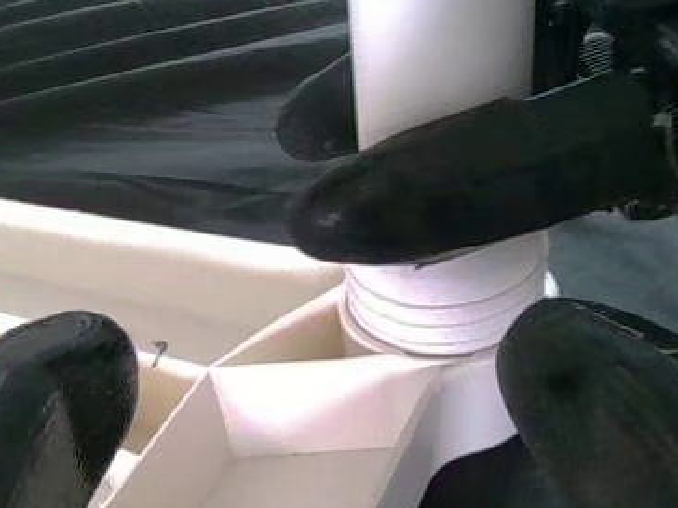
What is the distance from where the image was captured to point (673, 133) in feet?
0.47

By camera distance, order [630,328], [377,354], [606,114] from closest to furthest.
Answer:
1. [630,328]
2. [606,114]
3. [377,354]

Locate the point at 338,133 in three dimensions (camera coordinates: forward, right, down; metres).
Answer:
(0.212, 0.000, -0.033)

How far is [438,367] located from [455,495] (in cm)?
4.5

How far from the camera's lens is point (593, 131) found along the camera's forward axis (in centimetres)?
14.1

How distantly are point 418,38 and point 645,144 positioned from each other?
4.6 centimetres

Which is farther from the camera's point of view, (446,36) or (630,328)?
(446,36)

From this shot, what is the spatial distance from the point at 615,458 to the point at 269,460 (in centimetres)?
13.8

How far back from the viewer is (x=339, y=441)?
201 millimetres

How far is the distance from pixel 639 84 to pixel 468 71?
31mm

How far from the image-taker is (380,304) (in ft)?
0.62

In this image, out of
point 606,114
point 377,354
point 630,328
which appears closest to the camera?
point 630,328

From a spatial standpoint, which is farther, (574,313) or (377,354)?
(377,354)

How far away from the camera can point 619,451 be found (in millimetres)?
76

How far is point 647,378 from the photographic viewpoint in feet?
0.25

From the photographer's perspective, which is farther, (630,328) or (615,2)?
(615,2)

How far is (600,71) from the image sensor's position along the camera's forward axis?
157 mm

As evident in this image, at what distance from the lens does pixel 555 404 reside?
0.295 feet

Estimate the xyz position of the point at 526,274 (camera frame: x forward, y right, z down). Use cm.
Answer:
(18.4, 4.4, 0.5)

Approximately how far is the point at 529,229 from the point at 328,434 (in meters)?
0.08

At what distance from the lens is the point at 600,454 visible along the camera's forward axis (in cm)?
8.0

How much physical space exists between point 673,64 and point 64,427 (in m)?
0.12

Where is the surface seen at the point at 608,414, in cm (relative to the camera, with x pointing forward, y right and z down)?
(7.8, 2.7, 1.6)
